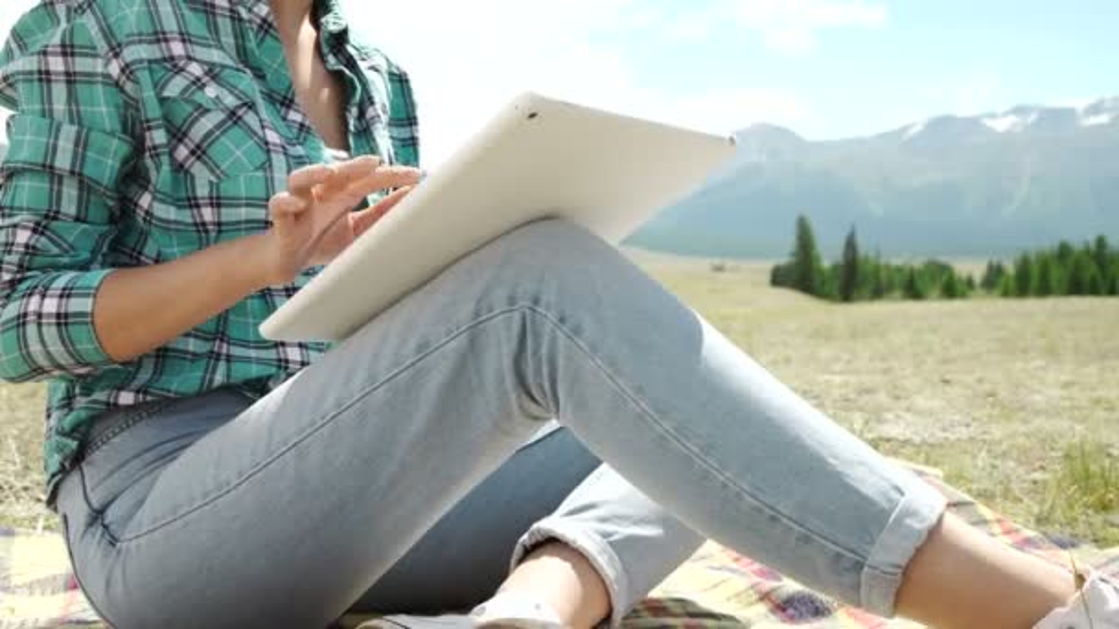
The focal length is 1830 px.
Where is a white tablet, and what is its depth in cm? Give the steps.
Position in the image: (505, 201)
Edge pixels: (262, 326), (729, 138)
Span in pixels = sqrt((729 - 262)**2 + (326 - 138)**2) = 503 px
Actual span ~ 25.0 cm
Depth = focal length * actual span / span in pixels = 1830 * 25.0 / 503 = 91.0 cm
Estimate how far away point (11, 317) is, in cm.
100.2
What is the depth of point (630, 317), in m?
0.888
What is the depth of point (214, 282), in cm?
98.5
